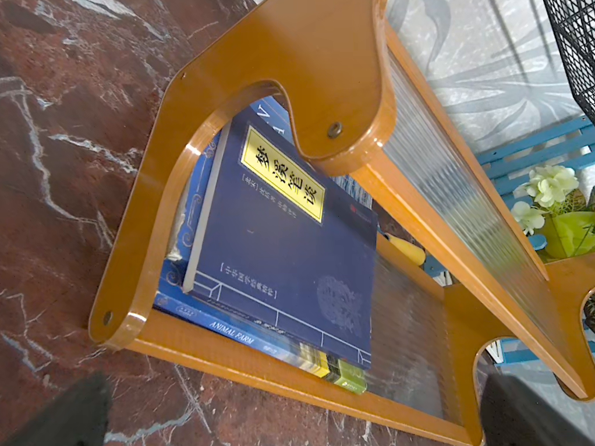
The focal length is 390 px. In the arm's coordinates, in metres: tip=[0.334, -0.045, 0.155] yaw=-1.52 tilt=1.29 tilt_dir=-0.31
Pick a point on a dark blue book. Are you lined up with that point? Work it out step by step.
Dark blue book: at (283, 247)
Spot straight below the gripper: (33, 438)
Error right in the image ~ 0.102 m
Error up in the image ~ 0.109 m
Image right, in the arm's axes = (cos(yaw), sin(yaw)) = (cos(-1.52), sin(-1.52)) = (0.051, -0.999)
Image up, in the arm's axes = (-sin(yaw), cos(yaw)) = (0.999, 0.051)
Move = error right * image right + error up * image up = 0.102 * (0.051, -0.999) + 0.109 * (0.999, 0.051) = (0.114, -0.096) m
New position = tip + move = (0.334, -0.045) + (0.114, -0.096) = (0.448, -0.141) m
Distance to move = sqrt(0.114**2 + (-0.096)**2) = 0.149 m
Lined up (within 0.02 m)? 0.149 >= 0.02, so no
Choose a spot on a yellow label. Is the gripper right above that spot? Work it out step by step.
Yellow label: at (264, 158)
Spot straight below the gripper: (33, 438)
Error right in the image ~ 0.071 m
Error up in the image ~ 0.162 m
Image right, in the arm's axes = (cos(yaw), sin(yaw)) = (cos(-1.52), sin(-1.52)) = (0.051, -0.999)
Image up, in the arm's axes = (-sin(yaw), cos(yaw)) = (0.999, 0.051)
Move = error right * image right + error up * image up = 0.071 * (0.051, -0.999) + 0.162 * (0.999, 0.051) = (0.165, -0.063) m
New position = tip + move = (0.334, -0.045) + (0.165, -0.063) = (0.499, -0.108) m
Distance to move = sqrt(0.165**2 + (-0.063)**2) = 0.177 m
Lined up (within 0.02 m)? 0.177 >= 0.02, so no
